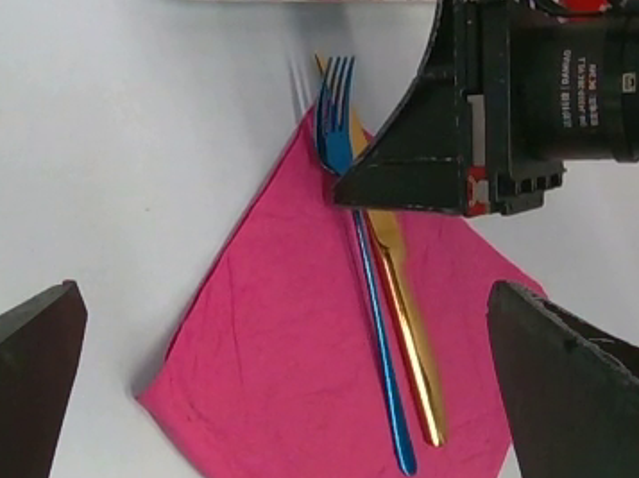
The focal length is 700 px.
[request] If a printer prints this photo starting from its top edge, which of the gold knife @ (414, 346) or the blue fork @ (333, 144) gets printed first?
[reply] the blue fork
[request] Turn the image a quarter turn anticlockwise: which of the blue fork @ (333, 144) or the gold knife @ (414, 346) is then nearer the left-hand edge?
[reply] the blue fork
